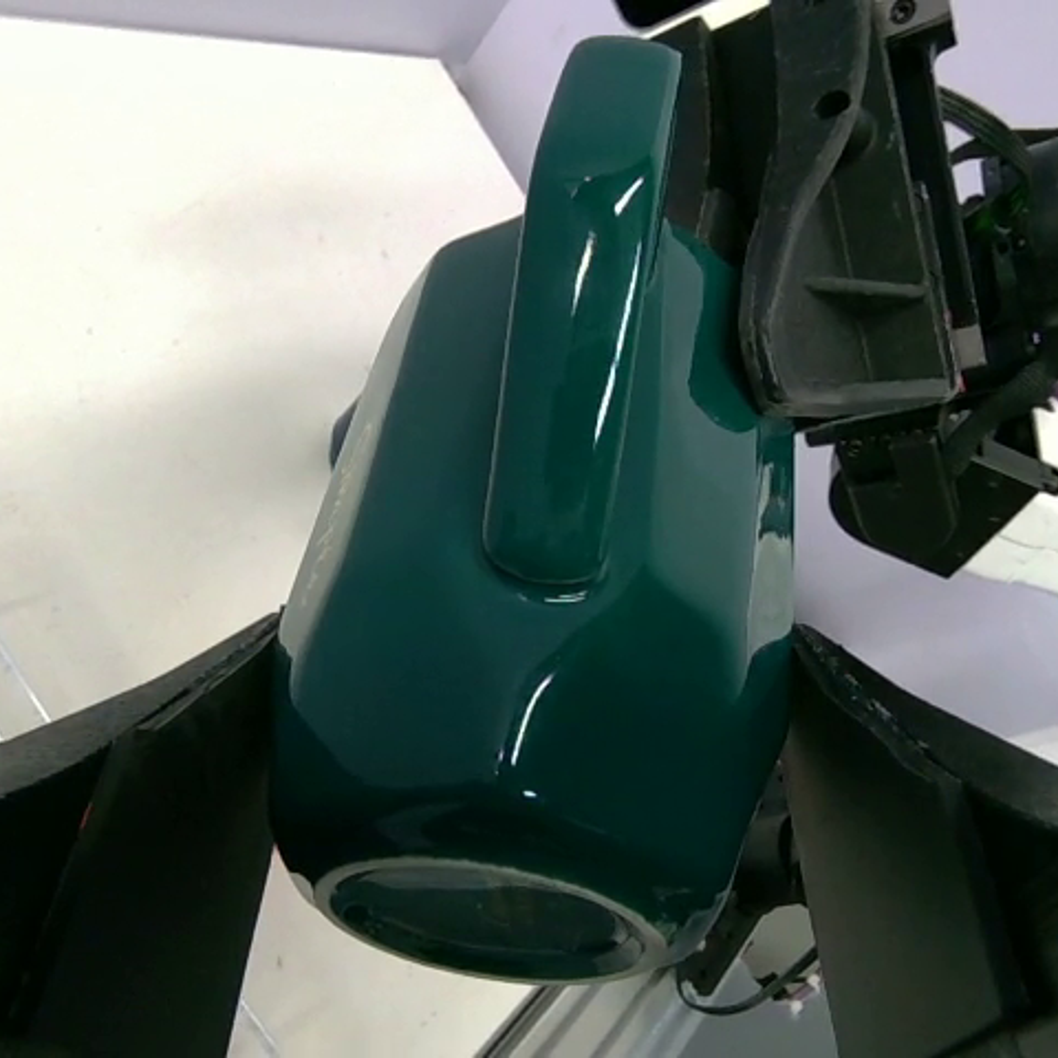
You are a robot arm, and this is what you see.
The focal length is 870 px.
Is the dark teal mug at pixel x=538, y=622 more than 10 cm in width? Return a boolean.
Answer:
false
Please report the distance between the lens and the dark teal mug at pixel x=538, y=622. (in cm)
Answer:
10.1 cm, roughly.
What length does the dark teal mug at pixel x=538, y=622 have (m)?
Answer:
Looks like 0.131 m.
